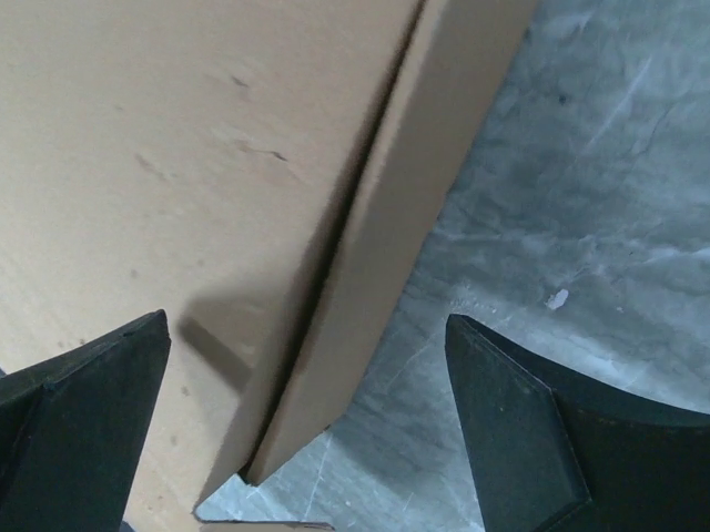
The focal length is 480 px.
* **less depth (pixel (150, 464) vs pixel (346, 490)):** Pixel (150, 464)
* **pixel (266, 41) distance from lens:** 11.5 cm
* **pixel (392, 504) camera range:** 22.6 cm
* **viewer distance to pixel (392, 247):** 15.3 cm
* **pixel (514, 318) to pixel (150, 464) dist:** 13.9 cm
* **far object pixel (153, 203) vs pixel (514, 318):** Pixel (514, 318)
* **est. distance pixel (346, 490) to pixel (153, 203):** 17.2 cm
